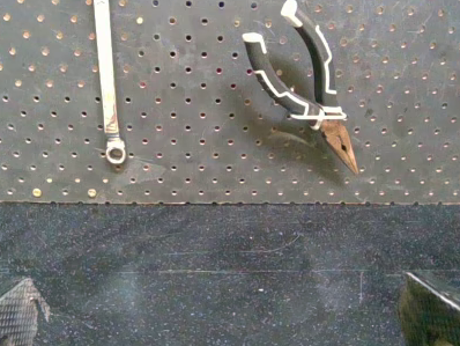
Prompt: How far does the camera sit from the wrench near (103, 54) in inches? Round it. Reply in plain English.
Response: 12 inches or so.

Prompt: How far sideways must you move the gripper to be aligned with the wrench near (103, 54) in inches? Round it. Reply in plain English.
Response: Estimate: 4 inches to the left.

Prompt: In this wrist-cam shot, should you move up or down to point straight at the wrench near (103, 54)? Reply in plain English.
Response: Up, in the image.

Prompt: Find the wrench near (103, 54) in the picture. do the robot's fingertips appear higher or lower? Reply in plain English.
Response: The robot's fingertips are lower in the picture.

